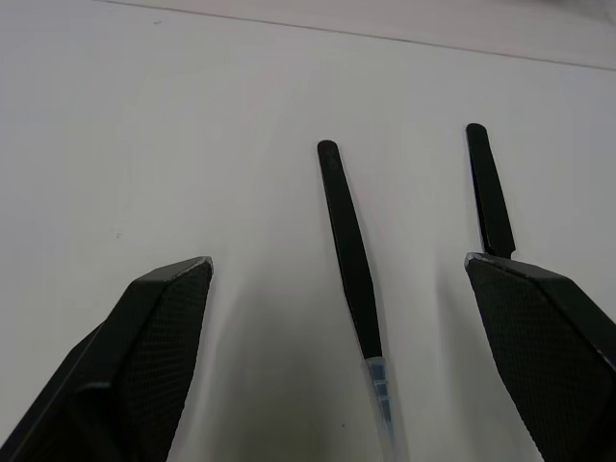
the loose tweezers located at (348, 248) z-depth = 12.8 cm
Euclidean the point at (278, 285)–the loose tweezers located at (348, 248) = 2.7 cm
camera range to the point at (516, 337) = 7.7 cm
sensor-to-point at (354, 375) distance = 10.6 cm
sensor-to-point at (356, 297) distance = 11.8 cm
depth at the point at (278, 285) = 12.1 cm
